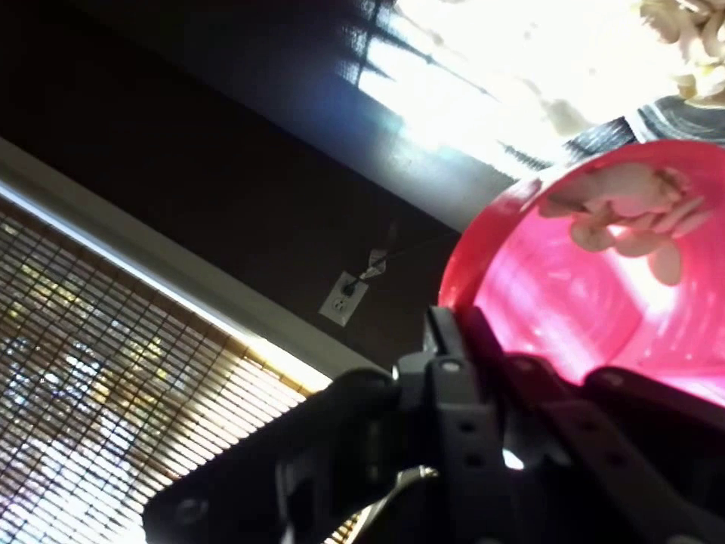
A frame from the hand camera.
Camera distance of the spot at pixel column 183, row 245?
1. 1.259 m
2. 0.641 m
1
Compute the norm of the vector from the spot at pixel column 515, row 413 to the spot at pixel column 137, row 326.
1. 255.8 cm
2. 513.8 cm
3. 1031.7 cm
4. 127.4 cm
4
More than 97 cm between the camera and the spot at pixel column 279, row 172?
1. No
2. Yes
2
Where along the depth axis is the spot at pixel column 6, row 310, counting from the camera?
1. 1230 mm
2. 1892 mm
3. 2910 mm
1
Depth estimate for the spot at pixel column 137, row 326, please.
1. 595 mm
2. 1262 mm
2
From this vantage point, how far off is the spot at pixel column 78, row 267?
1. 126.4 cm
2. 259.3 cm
1
